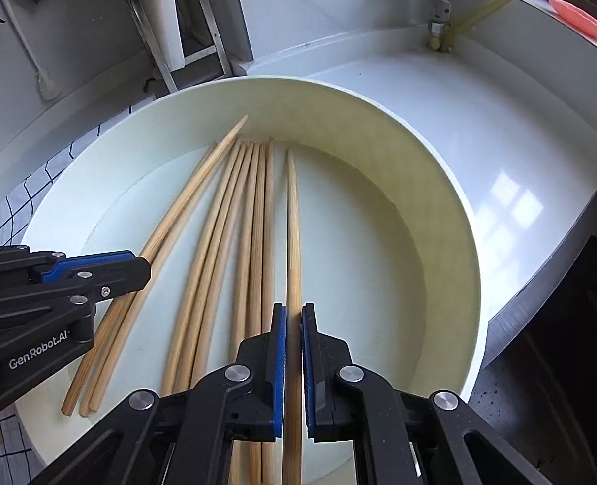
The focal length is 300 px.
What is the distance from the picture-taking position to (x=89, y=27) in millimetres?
311

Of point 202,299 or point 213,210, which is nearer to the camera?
point 202,299

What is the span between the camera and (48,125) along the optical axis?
15.15 inches

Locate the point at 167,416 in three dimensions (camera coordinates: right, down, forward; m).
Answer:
(-0.034, 0.046, 0.064)

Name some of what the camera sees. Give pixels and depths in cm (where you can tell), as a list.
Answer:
- black sink (584, 352)
- held chopstick (201, 174): 21.7 cm
- cream round basin (437, 204): 15.1 cm

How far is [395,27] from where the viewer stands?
1.085 ft

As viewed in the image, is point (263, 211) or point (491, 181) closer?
point (263, 211)

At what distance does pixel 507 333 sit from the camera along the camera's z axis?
0.168m

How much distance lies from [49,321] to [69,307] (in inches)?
0.48

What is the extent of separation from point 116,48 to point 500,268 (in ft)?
2.009

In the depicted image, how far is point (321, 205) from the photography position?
0.204 meters

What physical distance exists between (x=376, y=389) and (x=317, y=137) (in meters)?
0.191

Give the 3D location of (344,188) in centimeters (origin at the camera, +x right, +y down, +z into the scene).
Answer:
(3.2, -3.8, 20.9)

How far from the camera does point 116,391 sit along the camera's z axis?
15.0cm

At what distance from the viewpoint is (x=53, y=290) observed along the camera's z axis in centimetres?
7.8

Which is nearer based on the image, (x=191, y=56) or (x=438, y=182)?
(x=438, y=182)

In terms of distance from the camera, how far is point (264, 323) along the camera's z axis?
16.3 centimetres

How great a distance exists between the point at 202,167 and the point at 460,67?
0.375 metres
